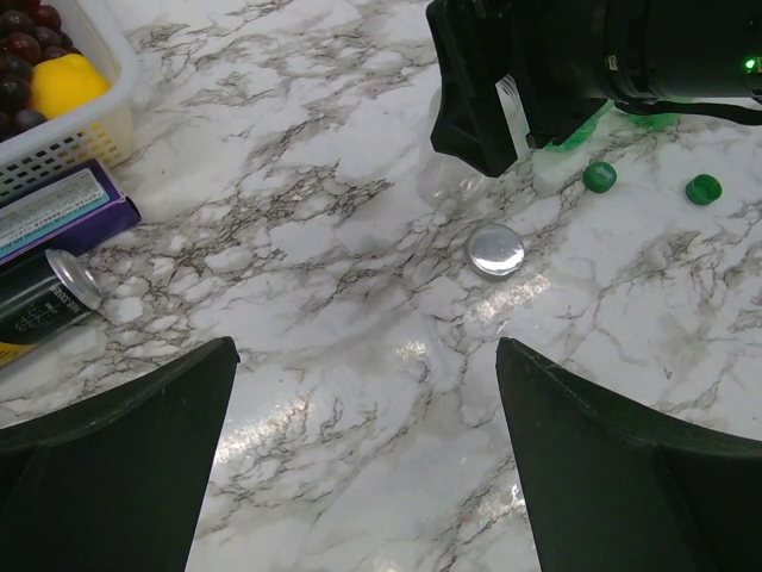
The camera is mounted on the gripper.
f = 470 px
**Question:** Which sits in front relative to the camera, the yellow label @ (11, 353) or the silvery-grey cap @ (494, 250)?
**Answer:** The yellow label, by the look of it.

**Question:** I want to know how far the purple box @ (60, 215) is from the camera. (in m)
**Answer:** Depth: 0.361 m.

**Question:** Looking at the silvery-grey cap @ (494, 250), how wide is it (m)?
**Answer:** 0.053 m

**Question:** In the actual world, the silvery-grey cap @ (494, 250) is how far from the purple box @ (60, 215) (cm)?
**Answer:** About 36.1 cm.

